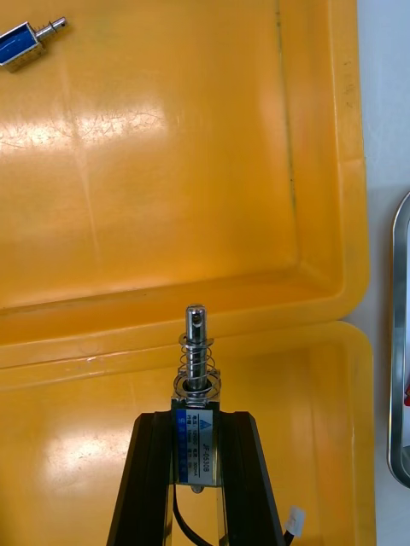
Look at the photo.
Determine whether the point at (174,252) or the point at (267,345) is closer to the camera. the point at (267,345)
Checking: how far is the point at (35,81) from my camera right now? roughly 22.9 cm
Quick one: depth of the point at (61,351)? roughly 20.0 cm
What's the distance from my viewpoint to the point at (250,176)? roughly 24.8 cm
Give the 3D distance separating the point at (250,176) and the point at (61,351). roughly 17.5 cm
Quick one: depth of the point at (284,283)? roughly 23.4 cm
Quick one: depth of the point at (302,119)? roughly 22.1 cm
